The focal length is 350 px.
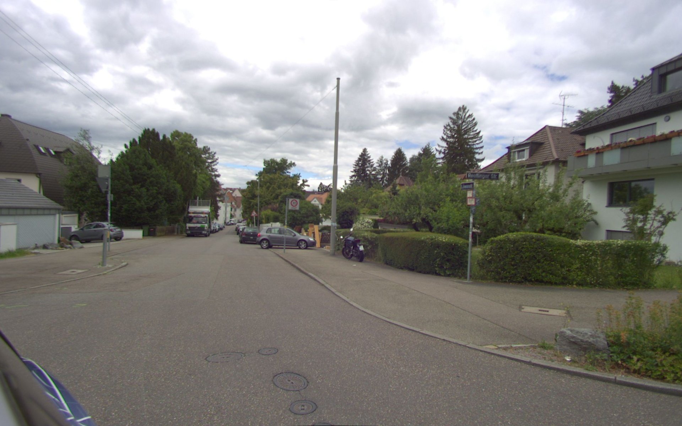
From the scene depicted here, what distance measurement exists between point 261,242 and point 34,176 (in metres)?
23.8

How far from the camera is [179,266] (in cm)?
1195

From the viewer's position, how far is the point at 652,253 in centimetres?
815

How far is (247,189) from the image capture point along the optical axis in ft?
217

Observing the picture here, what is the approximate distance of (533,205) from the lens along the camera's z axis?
11564mm

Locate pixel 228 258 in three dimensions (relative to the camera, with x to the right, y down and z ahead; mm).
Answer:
(-4661, 1974, 15339)

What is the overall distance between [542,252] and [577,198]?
2963 mm

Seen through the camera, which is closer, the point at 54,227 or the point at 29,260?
the point at 29,260

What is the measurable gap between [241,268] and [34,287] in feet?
17.0

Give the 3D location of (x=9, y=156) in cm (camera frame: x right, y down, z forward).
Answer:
(-2893, -479, 3138)

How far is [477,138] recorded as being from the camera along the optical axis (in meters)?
79.0

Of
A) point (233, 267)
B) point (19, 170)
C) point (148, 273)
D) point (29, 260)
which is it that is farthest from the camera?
point (19, 170)

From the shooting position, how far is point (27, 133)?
110 feet

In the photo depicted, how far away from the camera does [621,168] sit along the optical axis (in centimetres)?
1808

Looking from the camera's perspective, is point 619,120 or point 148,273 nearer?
point 148,273

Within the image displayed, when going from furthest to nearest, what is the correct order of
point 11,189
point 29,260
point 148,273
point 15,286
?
point 11,189, point 29,260, point 148,273, point 15,286

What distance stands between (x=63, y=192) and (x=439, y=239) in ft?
125

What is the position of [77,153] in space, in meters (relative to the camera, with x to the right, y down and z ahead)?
(-23.80, -5.26, 32.73)

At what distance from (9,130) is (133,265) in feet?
104

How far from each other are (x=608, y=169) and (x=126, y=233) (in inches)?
1342

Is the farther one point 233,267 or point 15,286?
point 233,267

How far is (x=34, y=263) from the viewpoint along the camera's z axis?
11.5m

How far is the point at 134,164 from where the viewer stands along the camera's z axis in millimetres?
33321
